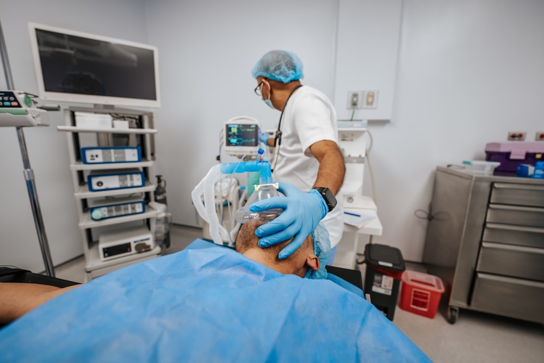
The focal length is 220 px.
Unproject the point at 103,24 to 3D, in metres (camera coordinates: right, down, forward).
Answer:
(-1.61, -1.50, 2.12)

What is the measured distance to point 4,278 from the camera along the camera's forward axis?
785 mm

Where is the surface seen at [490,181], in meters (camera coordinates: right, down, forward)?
(1.35, 0.00, 1.37)

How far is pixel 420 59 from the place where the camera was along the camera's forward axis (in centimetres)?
188

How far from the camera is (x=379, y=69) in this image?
6.24 feet

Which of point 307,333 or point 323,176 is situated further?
point 323,176

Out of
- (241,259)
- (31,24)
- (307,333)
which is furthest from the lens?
(31,24)

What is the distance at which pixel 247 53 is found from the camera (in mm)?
2287

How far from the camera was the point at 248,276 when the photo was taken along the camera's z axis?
472mm

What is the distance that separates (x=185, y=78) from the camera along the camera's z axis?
2.56 m

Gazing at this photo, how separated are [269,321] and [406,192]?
213 centimetres

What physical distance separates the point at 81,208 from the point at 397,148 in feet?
8.72

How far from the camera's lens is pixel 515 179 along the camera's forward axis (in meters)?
1.32

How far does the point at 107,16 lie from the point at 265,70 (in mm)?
2110

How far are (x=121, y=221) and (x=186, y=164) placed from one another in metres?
1.15

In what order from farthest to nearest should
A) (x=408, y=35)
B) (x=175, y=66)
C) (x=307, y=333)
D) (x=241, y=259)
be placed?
(x=175, y=66) > (x=408, y=35) > (x=241, y=259) > (x=307, y=333)

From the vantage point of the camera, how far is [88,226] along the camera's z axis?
1.59 m

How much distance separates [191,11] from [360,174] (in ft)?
8.11

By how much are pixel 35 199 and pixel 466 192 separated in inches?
106

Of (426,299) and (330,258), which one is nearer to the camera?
(330,258)

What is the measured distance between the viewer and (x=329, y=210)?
74 cm

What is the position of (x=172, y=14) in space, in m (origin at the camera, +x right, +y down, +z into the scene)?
(-1.11, -1.86, 2.47)

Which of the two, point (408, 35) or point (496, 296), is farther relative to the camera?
point (408, 35)
